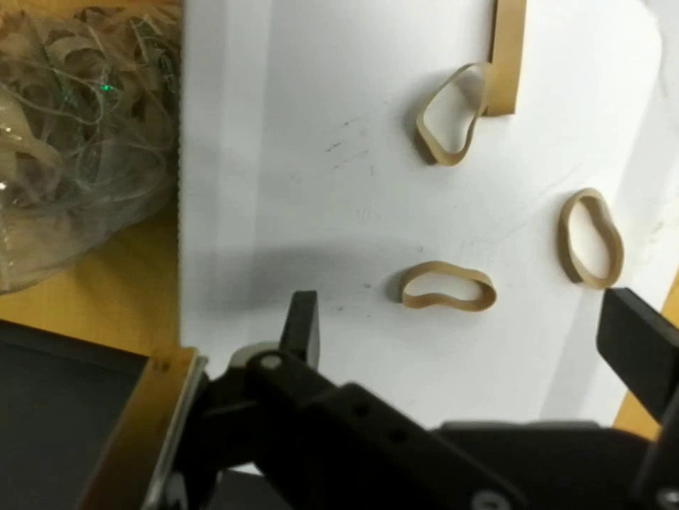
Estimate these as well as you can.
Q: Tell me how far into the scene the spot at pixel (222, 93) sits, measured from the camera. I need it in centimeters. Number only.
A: 26.5
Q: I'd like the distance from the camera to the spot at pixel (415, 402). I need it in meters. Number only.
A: 0.323
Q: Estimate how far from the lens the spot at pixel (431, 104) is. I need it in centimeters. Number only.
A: 25.8
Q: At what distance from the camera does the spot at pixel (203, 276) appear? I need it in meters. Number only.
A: 0.307
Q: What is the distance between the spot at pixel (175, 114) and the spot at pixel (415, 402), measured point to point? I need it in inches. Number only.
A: 8.9
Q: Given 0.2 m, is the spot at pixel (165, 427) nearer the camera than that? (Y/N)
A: Y
